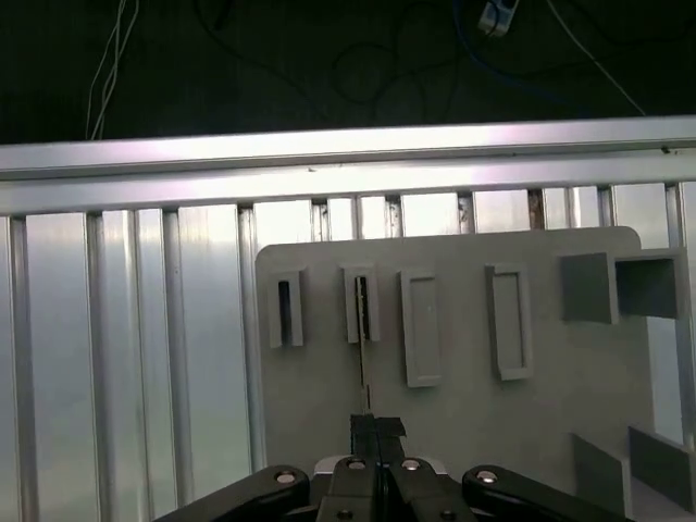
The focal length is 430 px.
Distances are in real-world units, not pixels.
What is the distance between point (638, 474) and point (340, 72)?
104.0 centimetres

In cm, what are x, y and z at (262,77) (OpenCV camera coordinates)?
(-20.5, -46.6, 105.3)

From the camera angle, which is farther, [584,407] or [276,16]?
[276,16]

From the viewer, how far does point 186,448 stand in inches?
8.95

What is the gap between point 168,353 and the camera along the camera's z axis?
0.750ft

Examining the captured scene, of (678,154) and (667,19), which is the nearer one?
(678,154)

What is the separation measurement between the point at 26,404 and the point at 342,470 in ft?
0.67

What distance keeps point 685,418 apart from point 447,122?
945mm

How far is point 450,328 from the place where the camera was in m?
0.23

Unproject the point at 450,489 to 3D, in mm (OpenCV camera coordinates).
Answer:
(25, 53, 102)

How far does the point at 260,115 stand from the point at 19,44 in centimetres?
61.5

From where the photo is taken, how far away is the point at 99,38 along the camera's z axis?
104.6 centimetres

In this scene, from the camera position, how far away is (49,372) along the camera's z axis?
0.737 feet

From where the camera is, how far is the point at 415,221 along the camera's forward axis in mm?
235

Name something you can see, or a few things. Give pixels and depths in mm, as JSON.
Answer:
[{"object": "ribbed aluminium table", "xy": [132, 360], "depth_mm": 228}, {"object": "grey tray", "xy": [457, 436], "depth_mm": 225}]

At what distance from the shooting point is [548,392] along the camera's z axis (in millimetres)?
227

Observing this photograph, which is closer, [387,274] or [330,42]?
[387,274]

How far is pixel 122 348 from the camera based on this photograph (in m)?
0.23
